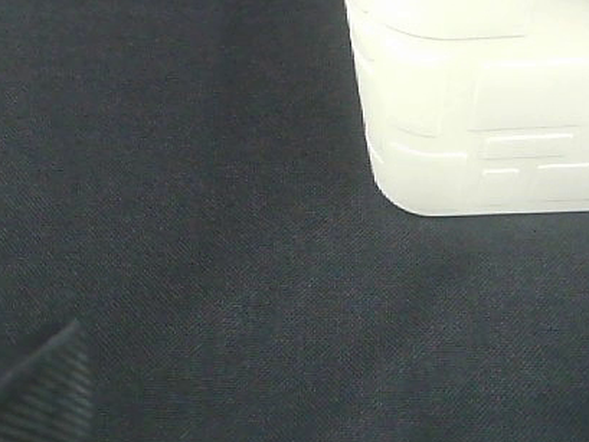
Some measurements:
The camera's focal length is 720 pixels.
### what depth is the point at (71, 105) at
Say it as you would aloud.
four hundred fifteen millimetres

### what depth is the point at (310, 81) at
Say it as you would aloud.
four hundred four millimetres

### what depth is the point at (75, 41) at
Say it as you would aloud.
four hundred forty-one millimetres

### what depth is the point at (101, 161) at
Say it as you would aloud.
three hundred ninety-three millimetres

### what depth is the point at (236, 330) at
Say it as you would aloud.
three hundred thirty-six millimetres

